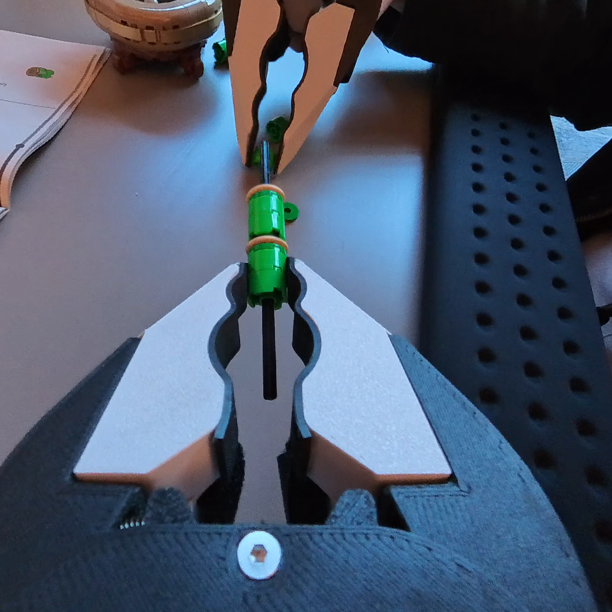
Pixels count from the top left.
distance from pixel (x=266, y=299) to the bamboo stalk @ (x=266, y=221)?
~34 mm
In this photo, does pixel (x=485, y=56) lie less than 800 mm from the point the shot was taken from? Return a boolean.
True
whats closer to the camera the thin black axle @ (x=268, y=354) or the grey tabletop @ (x=126, y=240)
The thin black axle
I need to know: is the bamboo stalk @ (x=266, y=221) over 300 mm from the camera? Return a boolean.
False
Need depth of pixel (x=34, y=306) from the camera.
~179 mm
Let me know the depth of pixel (x=530, y=329).
~211 mm
What is the depth value of pixel (x=34, y=358)?
~167 mm
distance camera pixel (x=266, y=299)
~138 mm
